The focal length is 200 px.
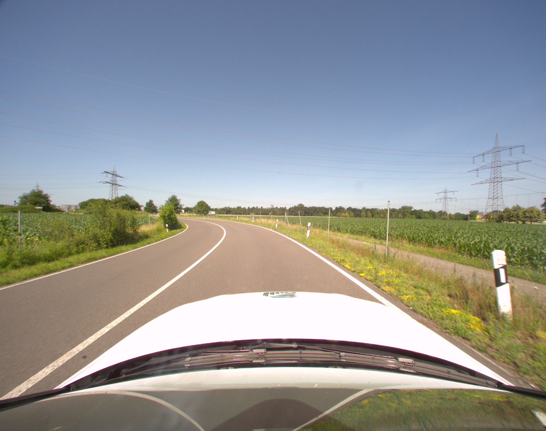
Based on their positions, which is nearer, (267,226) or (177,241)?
(177,241)

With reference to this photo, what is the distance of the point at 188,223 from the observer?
38148 mm

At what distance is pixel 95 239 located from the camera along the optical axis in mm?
10356

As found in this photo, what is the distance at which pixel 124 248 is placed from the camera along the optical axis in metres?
10.9

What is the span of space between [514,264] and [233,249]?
1201 cm

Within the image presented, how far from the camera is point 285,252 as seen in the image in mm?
8356

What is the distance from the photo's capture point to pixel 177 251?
9.46 meters

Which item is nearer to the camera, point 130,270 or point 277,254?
point 130,270

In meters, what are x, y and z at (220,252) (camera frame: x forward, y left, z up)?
(8.94, 2.49, -1.63)

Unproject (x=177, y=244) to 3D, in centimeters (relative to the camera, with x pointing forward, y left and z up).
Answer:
(1202, 584, -177)

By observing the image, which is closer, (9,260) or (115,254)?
(9,260)

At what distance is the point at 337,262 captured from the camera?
6094 millimetres

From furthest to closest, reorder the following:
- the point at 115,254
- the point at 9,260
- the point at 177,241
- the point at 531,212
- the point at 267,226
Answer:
the point at 531,212
the point at 267,226
the point at 177,241
the point at 115,254
the point at 9,260

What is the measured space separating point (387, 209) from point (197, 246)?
930cm

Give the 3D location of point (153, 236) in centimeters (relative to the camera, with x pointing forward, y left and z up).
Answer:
(1641, 988, -179)

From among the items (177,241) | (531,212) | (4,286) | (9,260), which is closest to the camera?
(4,286)

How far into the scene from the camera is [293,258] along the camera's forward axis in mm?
7125

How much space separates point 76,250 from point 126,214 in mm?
4190

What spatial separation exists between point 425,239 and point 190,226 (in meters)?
28.6

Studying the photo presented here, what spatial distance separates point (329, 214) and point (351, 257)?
210 inches

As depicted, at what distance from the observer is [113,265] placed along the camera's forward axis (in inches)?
280

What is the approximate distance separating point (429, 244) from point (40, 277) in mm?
18040

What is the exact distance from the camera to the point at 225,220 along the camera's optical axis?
148ft
